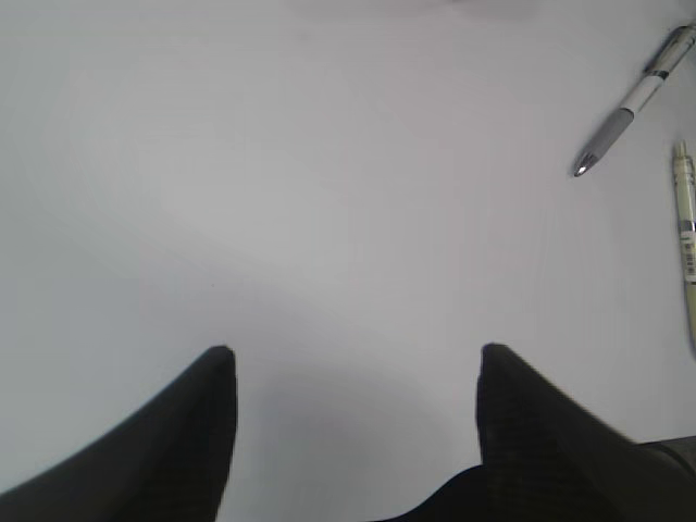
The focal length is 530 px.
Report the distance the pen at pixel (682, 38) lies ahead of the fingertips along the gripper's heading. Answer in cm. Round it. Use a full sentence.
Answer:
Along the gripper's pointing direction, the pen at pixel (682, 38) lies ahead of the fingertips by 27 cm.
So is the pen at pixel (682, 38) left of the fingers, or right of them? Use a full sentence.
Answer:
For alignment with the pen at pixel (682, 38), the direction of travel is right.
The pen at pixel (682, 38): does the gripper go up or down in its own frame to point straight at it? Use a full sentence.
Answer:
In the gripper's frame, the vertical direction toward the pen at pixel (682, 38) is up.
